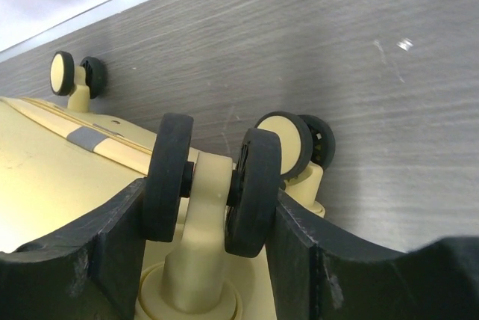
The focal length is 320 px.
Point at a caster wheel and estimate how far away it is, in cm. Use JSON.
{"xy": [252, 197], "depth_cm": 11.6}
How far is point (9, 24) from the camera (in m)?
0.464
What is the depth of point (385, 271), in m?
0.045
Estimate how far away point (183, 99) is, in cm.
35.7
